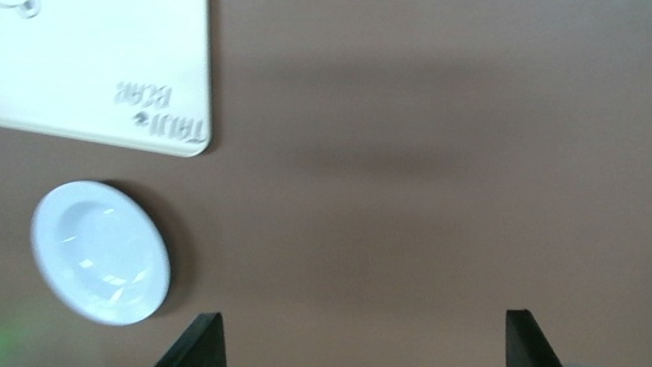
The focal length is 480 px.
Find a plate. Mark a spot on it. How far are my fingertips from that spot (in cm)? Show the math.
Where the fingertips would meet: pixel (366, 318), depth ≈ 16.4 cm
Plate: pixel (98, 253), depth ≈ 69.9 cm
Ahead = object depth − fingertip depth = 69.9 − 16.4 = 53.5 cm
Right of the fingertips ≈ -43.2 cm
Down from the fingertips ≈ 10.3 cm
Straight-line distance = √(ahead² + right² + down²) = √(53.5² + (-43.2)² + 10.3²) = 69.5 cm
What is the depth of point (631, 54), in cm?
47.5
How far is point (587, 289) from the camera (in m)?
0.548
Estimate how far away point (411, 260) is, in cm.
59.1
